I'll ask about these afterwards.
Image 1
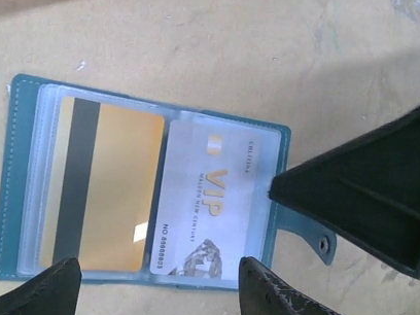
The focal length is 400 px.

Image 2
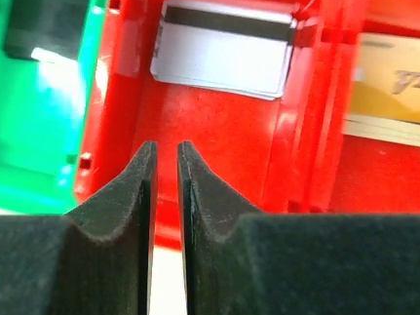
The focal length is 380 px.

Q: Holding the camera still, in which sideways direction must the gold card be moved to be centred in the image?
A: left
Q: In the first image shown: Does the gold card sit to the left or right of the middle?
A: left
